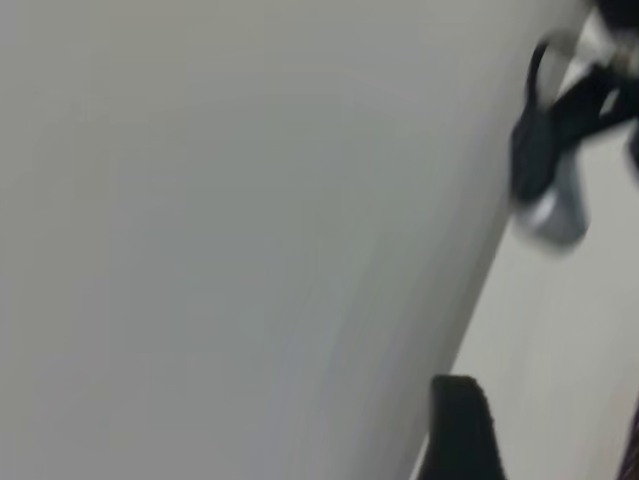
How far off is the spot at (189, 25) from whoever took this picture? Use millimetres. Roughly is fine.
640
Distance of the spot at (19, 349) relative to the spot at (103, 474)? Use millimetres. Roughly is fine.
136
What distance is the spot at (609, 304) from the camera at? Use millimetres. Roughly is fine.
629
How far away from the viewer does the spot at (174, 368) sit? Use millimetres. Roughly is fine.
674
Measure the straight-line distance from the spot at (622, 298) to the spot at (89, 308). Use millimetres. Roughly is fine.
449
